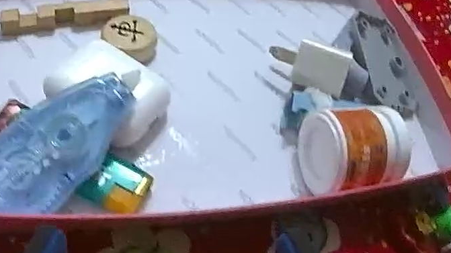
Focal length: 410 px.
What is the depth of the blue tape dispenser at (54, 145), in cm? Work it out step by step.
Physical size ≈ 3.8 cm
Endpoints: (27, 111), (83, 182)
Apparent size = sqrt((83 - 27)^2 + (182 - 111)^2) = 90 px
Depth = focal length * physical size / apparent size = 410 * 3.8 / 90 = 17.3 cm
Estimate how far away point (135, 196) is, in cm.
16.9
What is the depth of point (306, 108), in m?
0.194
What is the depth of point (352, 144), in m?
0.160
